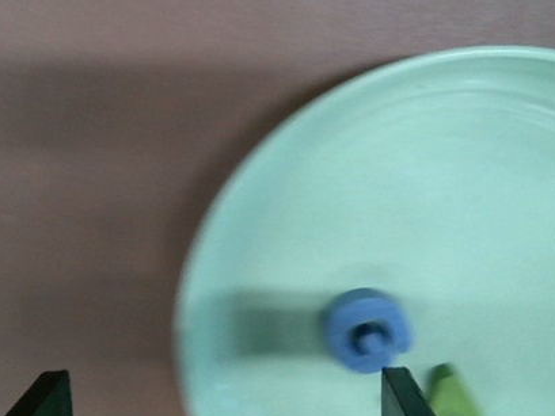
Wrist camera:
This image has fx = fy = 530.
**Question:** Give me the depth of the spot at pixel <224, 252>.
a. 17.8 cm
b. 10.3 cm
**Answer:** a.

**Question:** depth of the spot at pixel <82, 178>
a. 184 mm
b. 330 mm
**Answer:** a.

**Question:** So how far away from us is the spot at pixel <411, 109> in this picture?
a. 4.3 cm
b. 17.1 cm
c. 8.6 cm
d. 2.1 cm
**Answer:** b.

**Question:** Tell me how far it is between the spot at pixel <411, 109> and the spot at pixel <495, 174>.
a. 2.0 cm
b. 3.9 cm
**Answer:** b.

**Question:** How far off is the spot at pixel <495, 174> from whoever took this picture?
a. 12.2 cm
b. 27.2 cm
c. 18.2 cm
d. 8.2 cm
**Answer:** c.

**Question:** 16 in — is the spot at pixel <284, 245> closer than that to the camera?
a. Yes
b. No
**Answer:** a.

